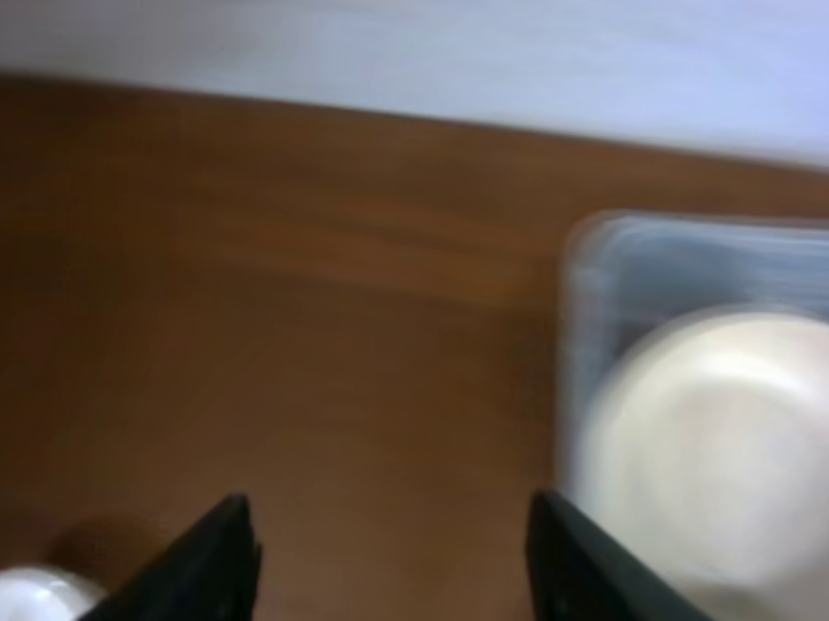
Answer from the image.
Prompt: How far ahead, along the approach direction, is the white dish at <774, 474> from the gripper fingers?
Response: About 8 in along the axis.

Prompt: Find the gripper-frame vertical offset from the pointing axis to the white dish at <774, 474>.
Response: Go 7 in down.

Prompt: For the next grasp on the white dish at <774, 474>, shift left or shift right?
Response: From what I can see, right.

